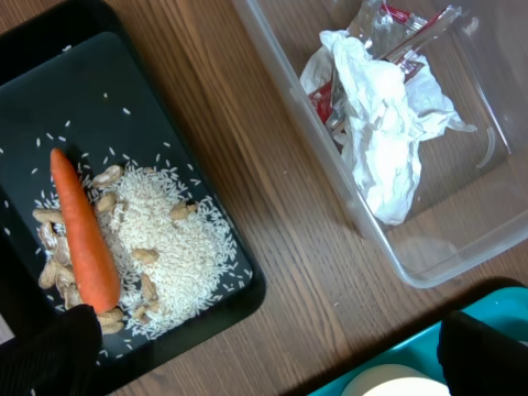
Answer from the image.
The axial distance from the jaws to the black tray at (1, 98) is 22.5 cm.
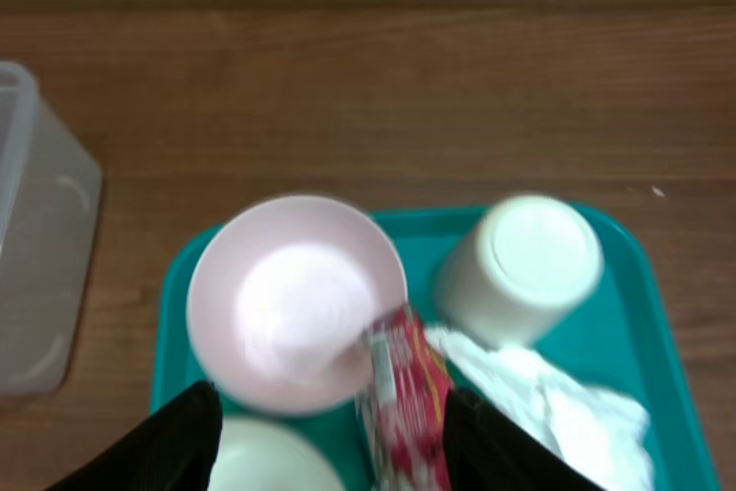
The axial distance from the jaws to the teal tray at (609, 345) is 14.1 cm.
